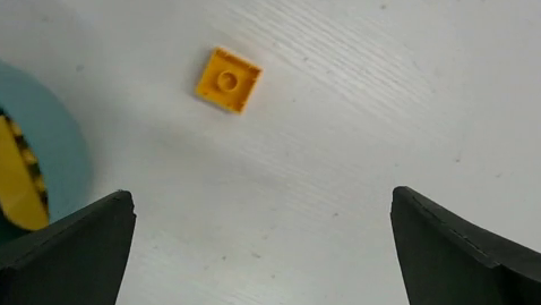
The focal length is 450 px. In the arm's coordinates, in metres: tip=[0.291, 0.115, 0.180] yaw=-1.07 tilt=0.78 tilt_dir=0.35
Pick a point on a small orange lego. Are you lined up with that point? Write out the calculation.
Small orange lego: at (228, 81)
Spot straight below the gripper: (235, 147)
Gap right in the picture ≈ -0.006 m
Gap up in the picture ≈ 0.044 m
Picture right, in the arm's axes = (cos(yaw), sin(yaw)) = (cos(-1.07), sin(-1.07)) = (0.480, -0.877)
Picture up, in the arm's axes = (-sin(yaw), cos(yaw)) = (0.877, 0.480)
Move = gap right × picture right + gap up × picture up = -0.006 × (0.480, -0.877) + 0.044 × (0.877, 0.480) = (0.036, 0.026) m
Goal = tip + move = (0.291, 0.115) + (0.036, 0.026) = (0.327, 0.141) m
Length of the move = √(0.036² + 0.026²) = 0.044 m
Lined up (within 0.02 m)? 0.044 ≥ 0.02, so no
